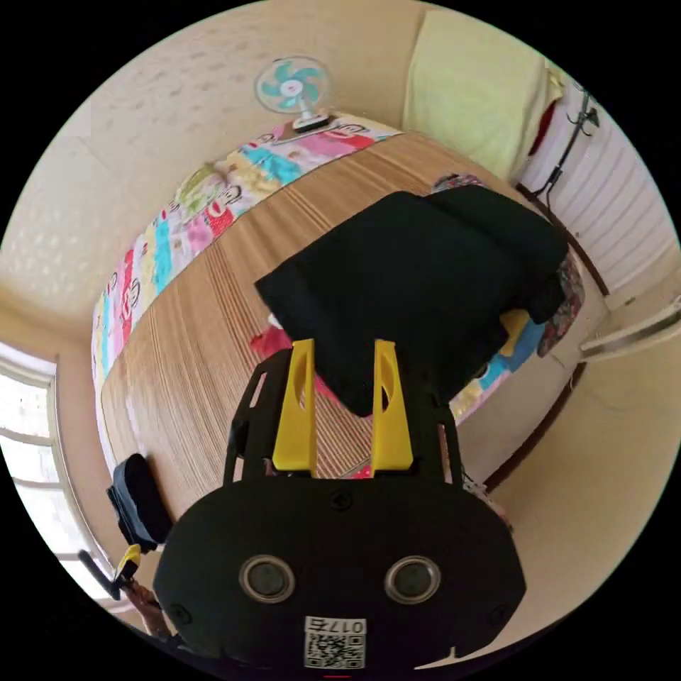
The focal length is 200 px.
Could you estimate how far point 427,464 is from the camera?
58 millimetres

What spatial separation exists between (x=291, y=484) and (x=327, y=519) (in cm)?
1.4

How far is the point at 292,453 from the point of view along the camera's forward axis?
0.206ft

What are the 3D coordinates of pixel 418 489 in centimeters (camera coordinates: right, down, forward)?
(2.3, 4.0, 4.5)

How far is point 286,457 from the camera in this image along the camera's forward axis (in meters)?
0.062

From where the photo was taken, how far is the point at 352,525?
0.127 feet

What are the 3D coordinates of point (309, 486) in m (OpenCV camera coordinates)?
(-0.008, 0.039, 0.048)

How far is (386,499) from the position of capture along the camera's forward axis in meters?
0.044

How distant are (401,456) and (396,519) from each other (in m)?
0.024

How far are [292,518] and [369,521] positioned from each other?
0.79 inches

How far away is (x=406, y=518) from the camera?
0.127 feet

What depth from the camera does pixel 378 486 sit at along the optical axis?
47mm

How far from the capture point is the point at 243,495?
4.4 cm

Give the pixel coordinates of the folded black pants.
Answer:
(419,284)

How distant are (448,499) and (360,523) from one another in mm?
26
